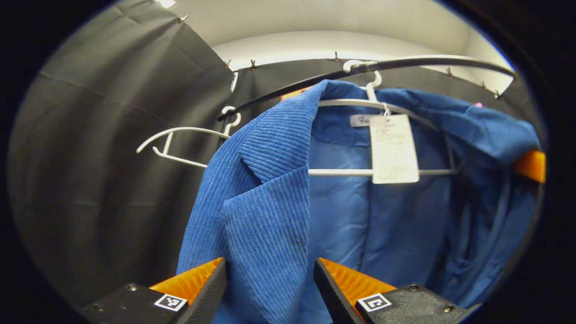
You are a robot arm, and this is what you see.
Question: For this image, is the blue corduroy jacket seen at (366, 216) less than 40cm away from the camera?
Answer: yes

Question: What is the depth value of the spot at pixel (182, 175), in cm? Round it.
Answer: ~65cm

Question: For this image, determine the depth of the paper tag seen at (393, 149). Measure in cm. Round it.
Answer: ~17cm

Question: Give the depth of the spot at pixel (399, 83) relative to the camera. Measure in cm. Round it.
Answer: ~73cm

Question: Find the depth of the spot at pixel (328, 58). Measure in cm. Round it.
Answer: ~96cm

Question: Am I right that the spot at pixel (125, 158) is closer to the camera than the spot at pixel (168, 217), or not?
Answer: yes

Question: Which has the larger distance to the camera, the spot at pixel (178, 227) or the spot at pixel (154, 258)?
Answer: the spot at pixel (178, 227)

